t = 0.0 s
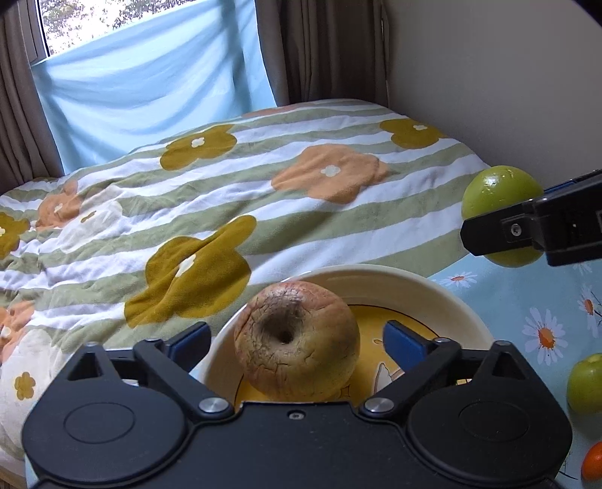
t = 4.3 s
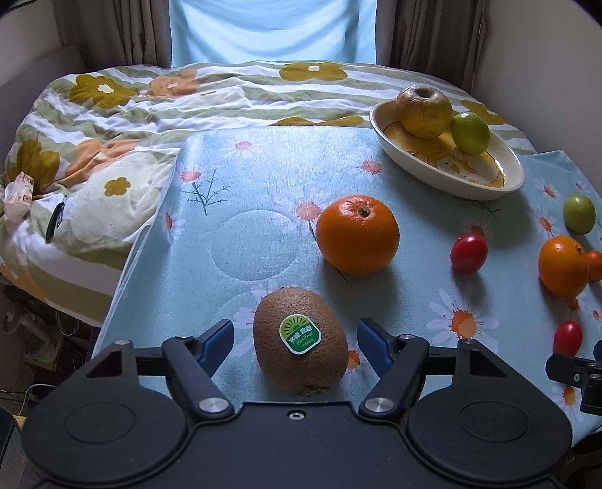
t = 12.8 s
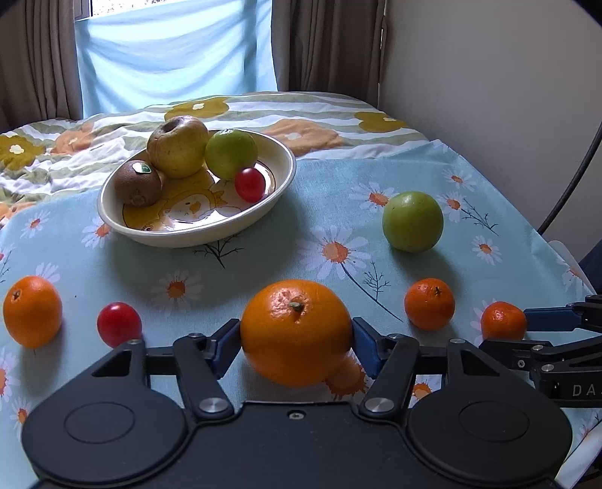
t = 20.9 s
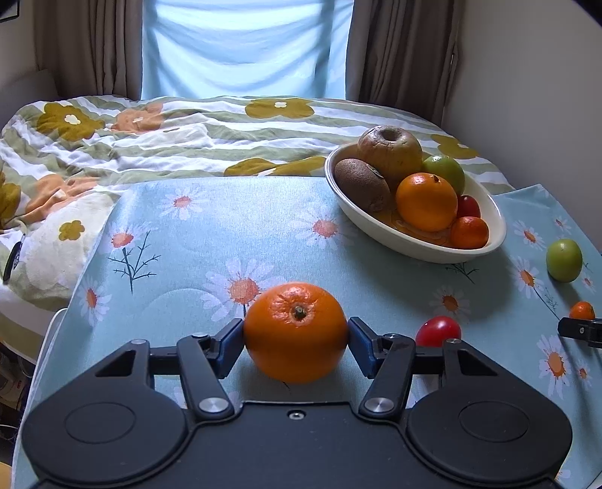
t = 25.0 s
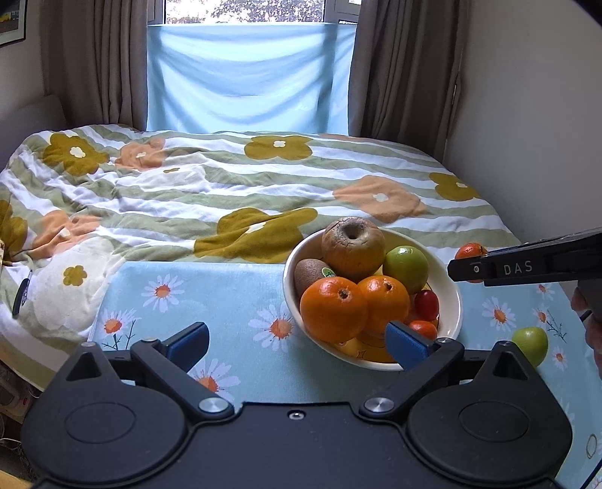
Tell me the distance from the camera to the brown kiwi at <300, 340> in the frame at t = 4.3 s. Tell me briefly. Close to 0.132 m.
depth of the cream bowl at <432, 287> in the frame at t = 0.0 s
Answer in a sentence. That's 0.181 m.
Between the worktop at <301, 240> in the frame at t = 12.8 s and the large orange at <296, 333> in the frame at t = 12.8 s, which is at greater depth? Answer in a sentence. The farther one is the worktop.
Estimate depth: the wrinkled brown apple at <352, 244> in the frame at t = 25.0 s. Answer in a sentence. That's 0.281 m.
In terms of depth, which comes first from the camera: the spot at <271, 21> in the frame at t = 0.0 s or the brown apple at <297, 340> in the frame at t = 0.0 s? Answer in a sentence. Pretty sure it's the brown apple at <297, 340> in the frame at t = 0.0 s.
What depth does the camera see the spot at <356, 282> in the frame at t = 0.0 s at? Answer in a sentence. That's 0.199 m.
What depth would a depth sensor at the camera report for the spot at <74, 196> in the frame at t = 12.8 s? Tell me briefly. 0.275 m, roughly.
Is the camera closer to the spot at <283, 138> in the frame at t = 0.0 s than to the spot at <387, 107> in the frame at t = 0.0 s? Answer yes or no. yes
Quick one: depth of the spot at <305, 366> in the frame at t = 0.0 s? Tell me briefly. Depth: 0.131 m.
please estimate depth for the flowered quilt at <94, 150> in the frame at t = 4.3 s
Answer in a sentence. Its depth is about 0.640 m.
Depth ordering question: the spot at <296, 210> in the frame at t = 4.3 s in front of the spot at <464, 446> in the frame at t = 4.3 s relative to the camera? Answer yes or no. no
